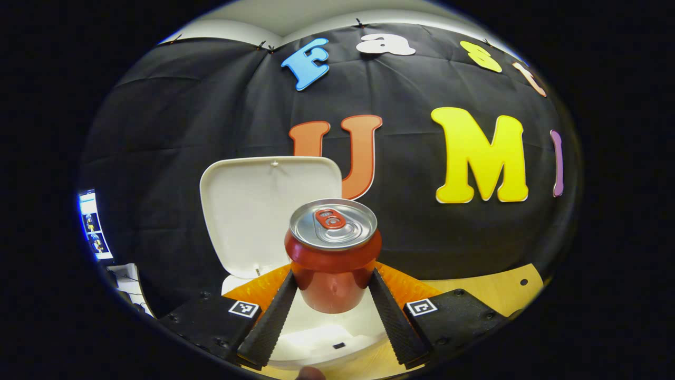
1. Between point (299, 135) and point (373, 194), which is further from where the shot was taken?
point (299, 135)
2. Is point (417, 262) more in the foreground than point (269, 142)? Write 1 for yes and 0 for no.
1
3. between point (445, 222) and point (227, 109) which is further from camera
point (227, 109)
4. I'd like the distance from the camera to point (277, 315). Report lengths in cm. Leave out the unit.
7.2
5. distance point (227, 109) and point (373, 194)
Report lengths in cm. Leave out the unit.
73.5
